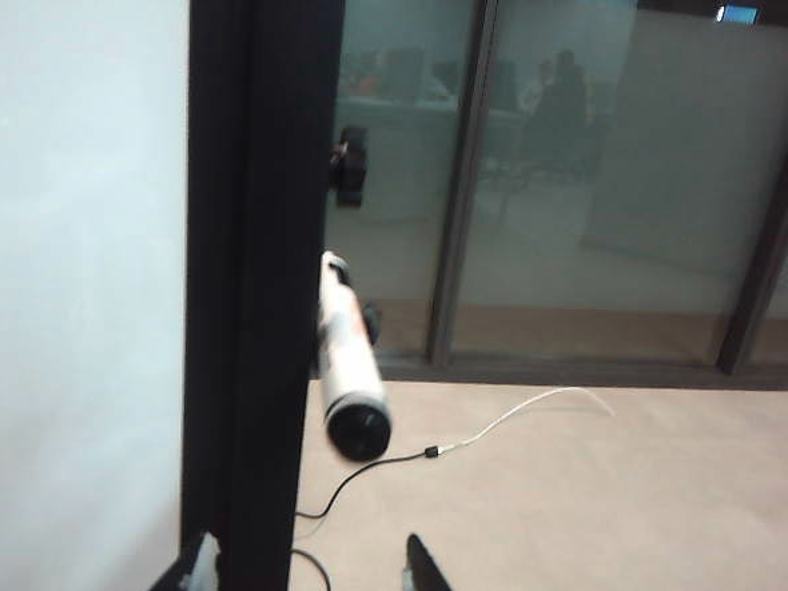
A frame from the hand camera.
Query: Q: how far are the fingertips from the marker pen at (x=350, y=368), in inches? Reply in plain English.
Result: Straight-line range from the fingertips to the marker pen at (x=350, y=368): 2.4 inches.
